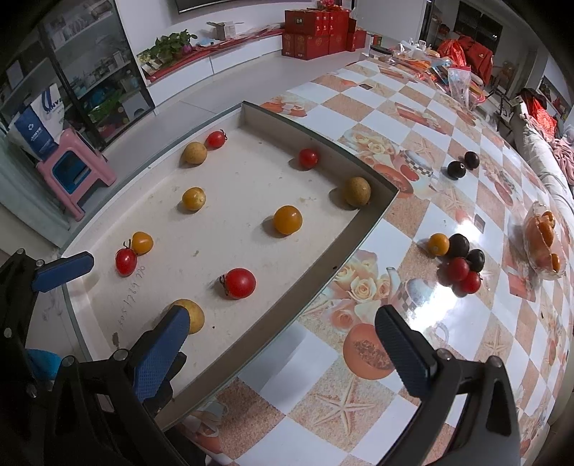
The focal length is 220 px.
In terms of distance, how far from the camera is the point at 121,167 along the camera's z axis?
3.360ft

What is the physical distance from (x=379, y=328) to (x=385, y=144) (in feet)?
0.783

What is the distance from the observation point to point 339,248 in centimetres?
18.0

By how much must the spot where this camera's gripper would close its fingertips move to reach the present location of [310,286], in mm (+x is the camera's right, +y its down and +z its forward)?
(21, -5, 38)

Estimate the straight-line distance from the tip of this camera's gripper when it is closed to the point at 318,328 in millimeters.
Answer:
48

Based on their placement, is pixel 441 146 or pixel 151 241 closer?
pixel 151 241

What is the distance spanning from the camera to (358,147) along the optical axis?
9.34 inches

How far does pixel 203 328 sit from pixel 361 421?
0.146 m

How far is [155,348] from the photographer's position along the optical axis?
0.072 metres

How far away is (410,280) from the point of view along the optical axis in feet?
0.560

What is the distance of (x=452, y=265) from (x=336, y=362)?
0.140 m

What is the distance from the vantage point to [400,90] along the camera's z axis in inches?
12.48

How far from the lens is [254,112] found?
0.742 ft

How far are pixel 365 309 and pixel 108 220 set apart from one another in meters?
0.273

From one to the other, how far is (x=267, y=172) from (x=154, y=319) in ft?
0.573

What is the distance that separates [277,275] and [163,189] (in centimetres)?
15.8

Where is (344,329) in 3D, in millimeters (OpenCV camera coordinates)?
(49, 66, 157)

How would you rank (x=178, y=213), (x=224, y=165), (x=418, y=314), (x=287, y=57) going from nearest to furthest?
(x=418, y=314) < (x=178, y=213) < (x=224, y=165) < (x=287, y=57)

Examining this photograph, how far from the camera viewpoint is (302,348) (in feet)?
0.500

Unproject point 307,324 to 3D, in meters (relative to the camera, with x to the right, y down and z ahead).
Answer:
(0.020, 0.061, 0.160)

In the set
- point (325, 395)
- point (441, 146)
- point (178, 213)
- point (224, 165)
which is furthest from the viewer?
point (441, 146)

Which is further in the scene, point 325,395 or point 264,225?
point 264,225

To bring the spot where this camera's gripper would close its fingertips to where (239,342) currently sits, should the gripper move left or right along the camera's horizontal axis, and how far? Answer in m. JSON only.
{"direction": "left", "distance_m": 0.032}

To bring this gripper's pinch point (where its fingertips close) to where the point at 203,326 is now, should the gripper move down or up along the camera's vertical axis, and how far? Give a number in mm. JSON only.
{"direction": "down", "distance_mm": 26}

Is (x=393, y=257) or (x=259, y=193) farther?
(x=259, y=193)

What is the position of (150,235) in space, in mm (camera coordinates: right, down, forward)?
(-127, -10, 188)

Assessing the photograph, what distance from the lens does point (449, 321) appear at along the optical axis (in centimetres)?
15.2
